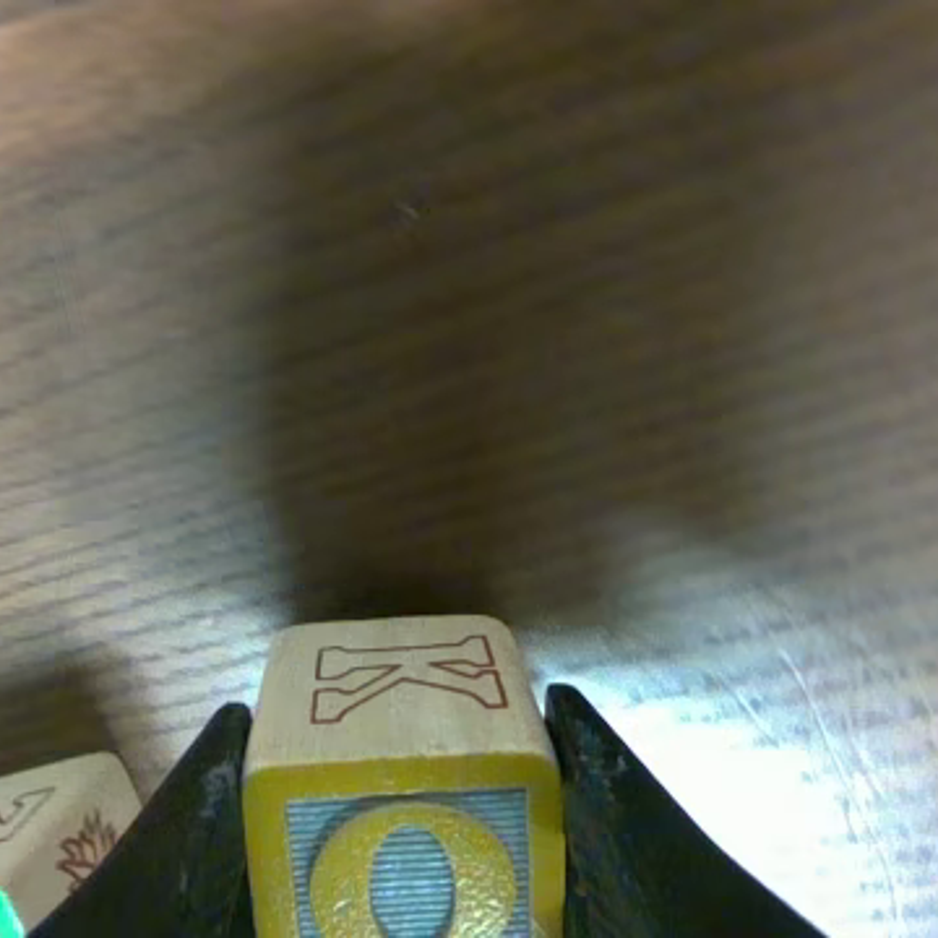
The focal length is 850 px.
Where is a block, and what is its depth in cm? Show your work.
Pixel: (402, 782)
Edge pixels: (246, 776), (558, 776)
Span in the image = 558 − 246 = 312 px
Actual span ≈ 2.9 cm
Depth = focal length × actual span / span in the image = 850 × 2.9 / 312 = 7.9 cm
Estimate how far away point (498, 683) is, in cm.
8.9
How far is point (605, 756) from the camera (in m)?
0.076
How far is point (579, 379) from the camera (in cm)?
10.4
